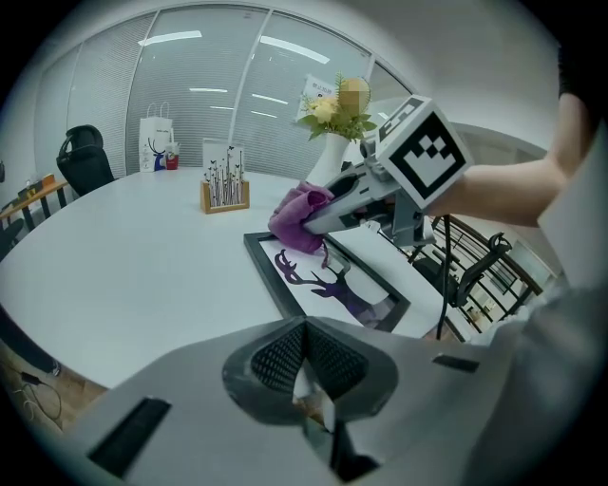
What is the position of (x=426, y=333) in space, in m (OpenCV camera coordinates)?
(0.153, 0.113, 0.130)

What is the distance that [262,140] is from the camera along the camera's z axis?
1110 mm

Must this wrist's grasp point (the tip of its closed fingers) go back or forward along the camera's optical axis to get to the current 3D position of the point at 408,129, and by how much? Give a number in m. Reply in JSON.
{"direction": "back", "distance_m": 0.039}

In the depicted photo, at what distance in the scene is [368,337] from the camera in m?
0.065

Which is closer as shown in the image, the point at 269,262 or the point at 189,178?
the point at 269,262

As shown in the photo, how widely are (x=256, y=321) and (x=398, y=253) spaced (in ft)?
1.138

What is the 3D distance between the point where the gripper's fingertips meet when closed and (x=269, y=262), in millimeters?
79

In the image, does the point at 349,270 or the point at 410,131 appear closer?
the point at 410,131

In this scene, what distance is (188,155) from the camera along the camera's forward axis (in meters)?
0.935

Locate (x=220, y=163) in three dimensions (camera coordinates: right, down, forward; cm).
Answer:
(-16.9, -16.3, 24.4)

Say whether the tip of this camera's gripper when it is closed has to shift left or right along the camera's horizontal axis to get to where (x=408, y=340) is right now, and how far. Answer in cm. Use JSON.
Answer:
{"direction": "right", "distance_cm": 4.3}

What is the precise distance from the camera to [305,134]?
3.893ft

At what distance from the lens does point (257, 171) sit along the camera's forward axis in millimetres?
1262

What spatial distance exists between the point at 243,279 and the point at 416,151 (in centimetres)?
19.5

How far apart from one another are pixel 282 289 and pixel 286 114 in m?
1.512

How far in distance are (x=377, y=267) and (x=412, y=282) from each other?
78 millimetres

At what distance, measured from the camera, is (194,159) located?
97.6cm

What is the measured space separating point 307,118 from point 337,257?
0.324 metres

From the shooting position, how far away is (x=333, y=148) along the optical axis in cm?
28.2

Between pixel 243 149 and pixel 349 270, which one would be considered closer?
pixel 349 270

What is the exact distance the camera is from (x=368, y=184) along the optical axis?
138 millimetres

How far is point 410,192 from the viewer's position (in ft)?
0.327

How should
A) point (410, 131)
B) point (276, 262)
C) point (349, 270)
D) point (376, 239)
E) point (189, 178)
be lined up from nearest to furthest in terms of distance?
1. point (410, 131)
2. point (276, 262)
3. point (349, 270)
4. point (376, 239)
5. point (189, 178)

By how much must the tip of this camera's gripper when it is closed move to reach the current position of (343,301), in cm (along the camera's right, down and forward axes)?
(3.4, 0.9, 3.7)

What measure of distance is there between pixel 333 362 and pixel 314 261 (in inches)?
5.33

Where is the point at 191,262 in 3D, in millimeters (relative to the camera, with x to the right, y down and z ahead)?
(-133, 22, 142)

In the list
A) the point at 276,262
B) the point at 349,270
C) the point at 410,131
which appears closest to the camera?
the point at 410,131
